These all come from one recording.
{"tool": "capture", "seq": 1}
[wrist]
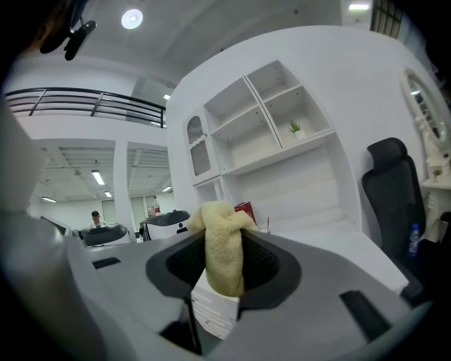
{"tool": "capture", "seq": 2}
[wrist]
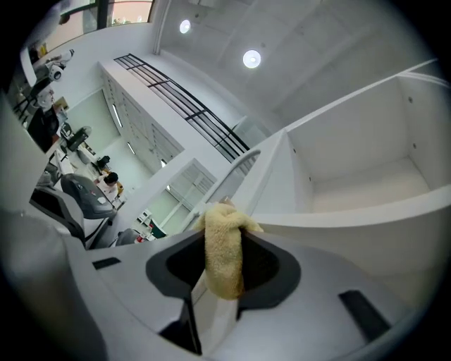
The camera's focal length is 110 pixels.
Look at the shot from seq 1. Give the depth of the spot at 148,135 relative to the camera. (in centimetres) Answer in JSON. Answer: {"answer_cm": 169.9}
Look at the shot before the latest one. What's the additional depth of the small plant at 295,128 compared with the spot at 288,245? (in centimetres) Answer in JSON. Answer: {"answer_cm": 41.1}
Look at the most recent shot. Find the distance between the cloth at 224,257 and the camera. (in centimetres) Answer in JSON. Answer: {"answer_cm": 8.3}
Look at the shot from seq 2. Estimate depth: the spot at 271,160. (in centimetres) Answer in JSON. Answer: {"answer_cm": 20.8}
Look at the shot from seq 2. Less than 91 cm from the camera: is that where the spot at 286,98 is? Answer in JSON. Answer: {"answer": false}
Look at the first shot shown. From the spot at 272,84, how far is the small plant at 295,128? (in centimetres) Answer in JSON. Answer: {"answer_cm": 53.4}
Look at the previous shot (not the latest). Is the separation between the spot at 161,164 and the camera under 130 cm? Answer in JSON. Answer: {"answer": false}
